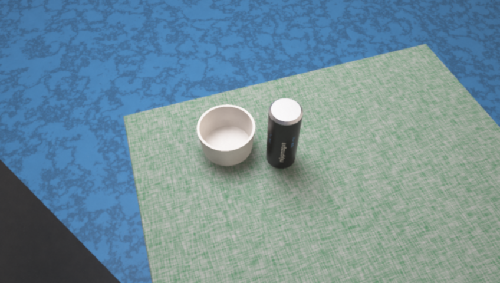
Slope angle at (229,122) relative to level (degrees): 83
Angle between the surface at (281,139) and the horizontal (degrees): 90
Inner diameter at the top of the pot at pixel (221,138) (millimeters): 93
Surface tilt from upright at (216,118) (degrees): 5
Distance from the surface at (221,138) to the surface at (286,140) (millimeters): 156
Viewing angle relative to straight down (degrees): 35
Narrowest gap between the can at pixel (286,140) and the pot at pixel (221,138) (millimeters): 24
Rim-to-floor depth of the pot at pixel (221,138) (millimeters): 52
